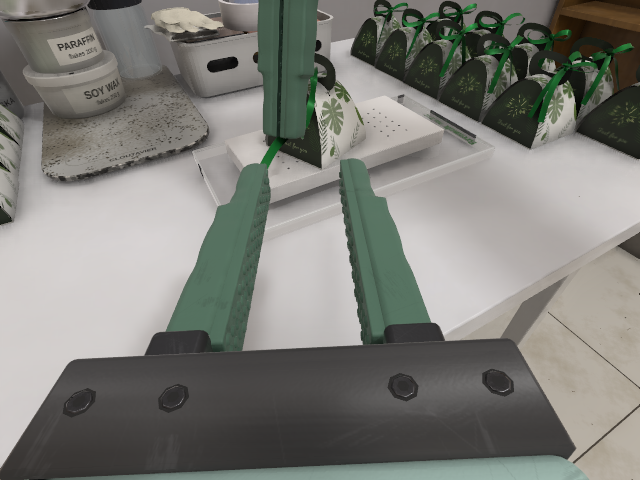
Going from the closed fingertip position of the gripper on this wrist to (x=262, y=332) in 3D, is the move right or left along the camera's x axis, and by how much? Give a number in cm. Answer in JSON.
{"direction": "left", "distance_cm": 2.9}

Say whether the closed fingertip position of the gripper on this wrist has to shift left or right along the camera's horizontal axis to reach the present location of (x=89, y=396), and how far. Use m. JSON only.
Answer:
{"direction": "left", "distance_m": 0.030}

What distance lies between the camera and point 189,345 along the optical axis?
0.245ft

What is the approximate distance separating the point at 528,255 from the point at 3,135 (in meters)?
0.51

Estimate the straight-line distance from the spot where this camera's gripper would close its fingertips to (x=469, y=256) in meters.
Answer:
0.16

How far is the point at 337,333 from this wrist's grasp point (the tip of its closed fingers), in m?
0.11

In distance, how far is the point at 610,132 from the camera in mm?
362

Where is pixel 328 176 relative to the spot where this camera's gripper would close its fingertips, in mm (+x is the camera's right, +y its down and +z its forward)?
(15, -27, 145)

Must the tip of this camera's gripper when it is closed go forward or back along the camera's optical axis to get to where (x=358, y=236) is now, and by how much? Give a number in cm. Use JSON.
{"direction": "back", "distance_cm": 5.5}

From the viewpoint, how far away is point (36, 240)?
11.48 inches

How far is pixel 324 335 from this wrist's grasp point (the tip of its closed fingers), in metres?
0.10

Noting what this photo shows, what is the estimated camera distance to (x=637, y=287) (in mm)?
1111

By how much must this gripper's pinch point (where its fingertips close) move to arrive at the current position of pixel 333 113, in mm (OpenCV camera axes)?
(19, -77, 132)

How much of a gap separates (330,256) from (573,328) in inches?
41.91

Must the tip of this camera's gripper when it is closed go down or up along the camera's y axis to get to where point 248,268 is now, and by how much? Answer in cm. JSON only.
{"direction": "down", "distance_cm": 3.8}

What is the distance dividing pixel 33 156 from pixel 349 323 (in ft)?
1.30

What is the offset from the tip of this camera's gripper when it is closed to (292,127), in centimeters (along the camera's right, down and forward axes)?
(-1.0, -4.1, 5.7)

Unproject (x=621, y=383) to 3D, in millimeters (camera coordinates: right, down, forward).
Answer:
(767, 365, 902)

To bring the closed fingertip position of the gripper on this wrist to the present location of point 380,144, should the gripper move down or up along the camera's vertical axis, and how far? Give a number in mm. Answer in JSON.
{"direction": "up", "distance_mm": 60}

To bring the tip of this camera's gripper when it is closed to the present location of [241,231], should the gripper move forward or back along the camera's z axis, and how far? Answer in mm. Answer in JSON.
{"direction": "back", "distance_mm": 50}
